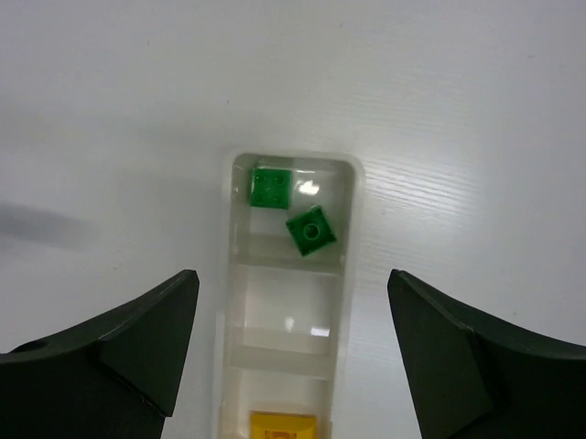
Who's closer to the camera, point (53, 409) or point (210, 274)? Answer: point (53, 409)
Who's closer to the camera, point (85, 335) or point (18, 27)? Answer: point (85, 335)
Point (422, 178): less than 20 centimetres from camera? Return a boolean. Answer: false
